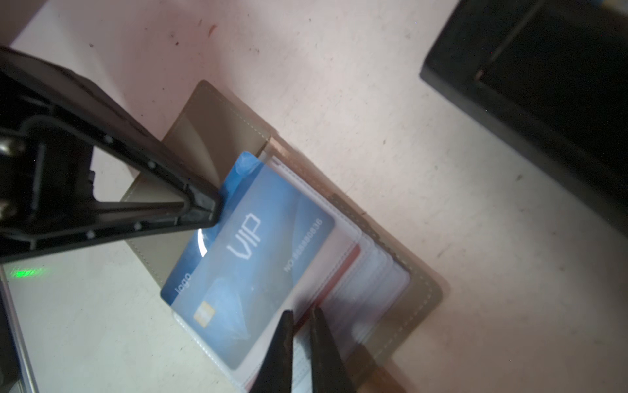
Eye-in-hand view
From the camera's viewpoint, the farther of the card holder located at [218, 130] and the red card located at [350, 259] is the card holder.
Of the spot at pixel [234, 28] and the blue card located at [251, 259], the shallower in depth is the blue card located at [251, 259].
In this image, the depth of the spot at pixel [203, 314] is roughly 4.2 inches.
Weighing the spot at pixel [54, 338] against the spot at pixel [561, 280] for camera distance, the nearer is the spot at pixel [561, 280].
Seen from the camera, the spot at pixel [361, 285] lies at a depth of 3.6 inches.
Seen from the camera, the spot at pixel [117, 133] lies at a depth of 3.1 inches.
Seen from the camera, the spot at pixel [334, 291] lies at a depth of 3.7 inches.
